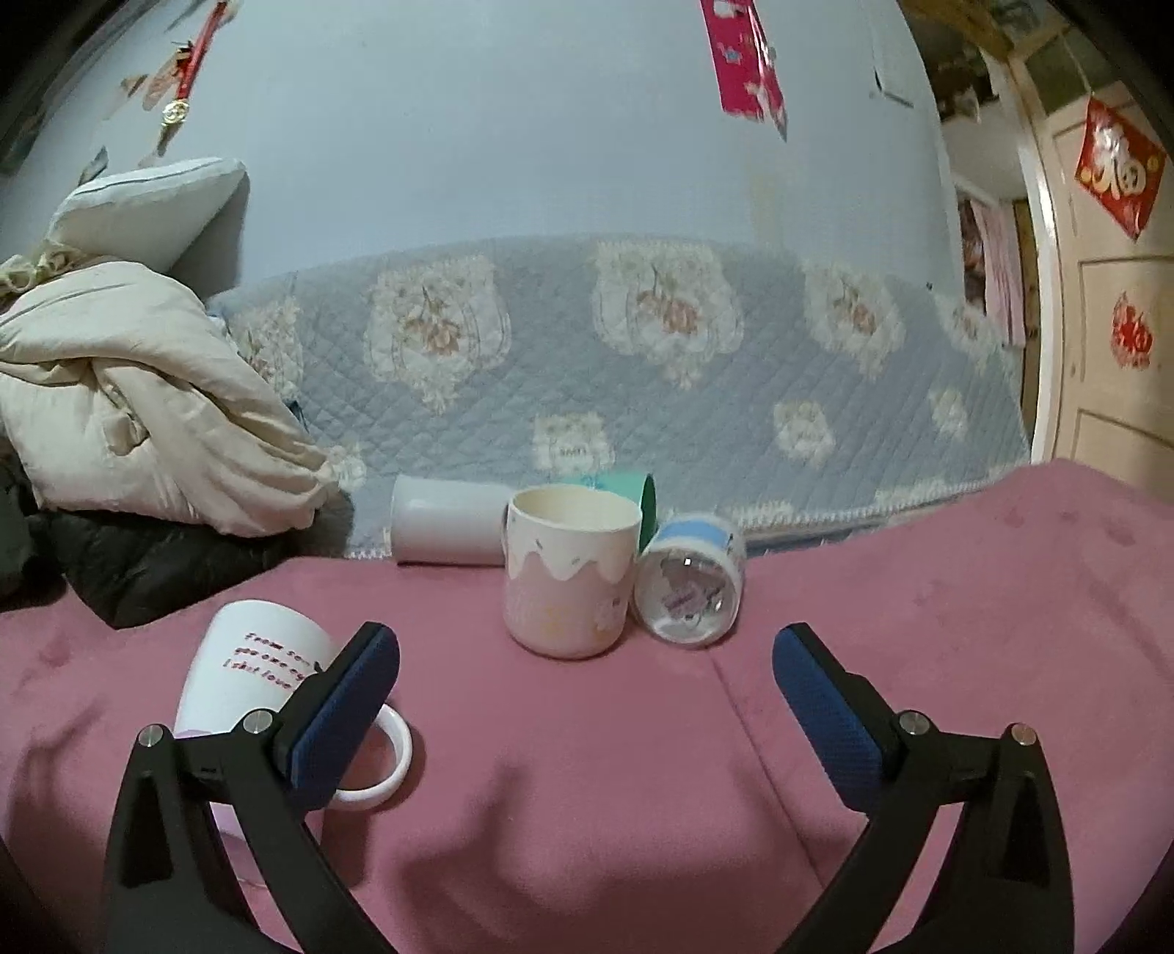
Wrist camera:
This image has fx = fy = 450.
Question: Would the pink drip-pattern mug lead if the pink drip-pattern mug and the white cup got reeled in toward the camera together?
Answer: yes

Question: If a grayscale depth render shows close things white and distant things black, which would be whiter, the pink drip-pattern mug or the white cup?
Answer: the pink drip-pattern mug

